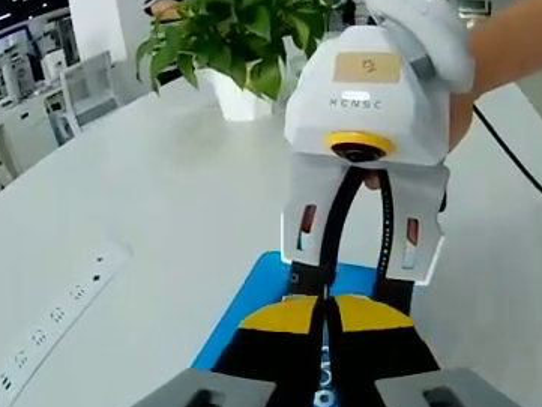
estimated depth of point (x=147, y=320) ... 11.6in
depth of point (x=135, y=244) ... 15.5in
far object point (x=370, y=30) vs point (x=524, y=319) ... point (x=524, y=319)
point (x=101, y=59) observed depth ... 78.9in
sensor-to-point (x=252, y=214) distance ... 15.9in
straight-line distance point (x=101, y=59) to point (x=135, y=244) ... 89.2in
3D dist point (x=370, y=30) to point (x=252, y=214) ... 12.3in
